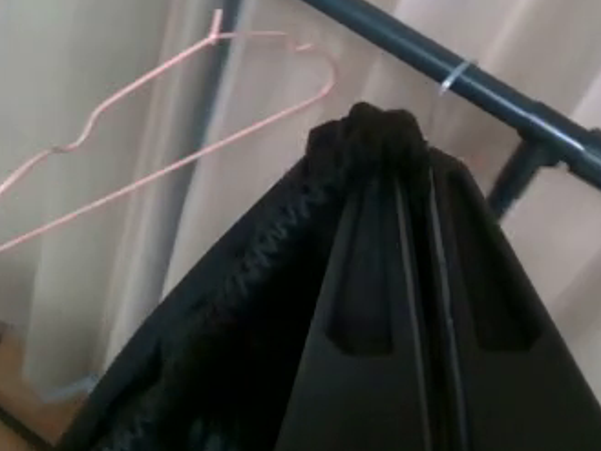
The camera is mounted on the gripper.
Estimate depth: pixel (39, 307). Answer in centimeters.
118.4 centimetres.
What's the camera-distance offset of pixel (26, 148) beyond pixel (200, 10)? Answer in centimeters.
36.9 centimetres.
Depth estimate for pixel (331, 11), please. Answer in centimeters.
39.1 centimetres.
quick q: pixel (360, 61) under 50 centimetres from the cam? (yes/no)
No.
Relative to the camera, is pixel (152, 192) nearer than pixel (552, 132)? (yes/no)
No.
If you measured straight from pixel (552, 132) to pixel (200, 10) with a ruler, what would you get? Answer in centimeters.
46.1 centimetres.
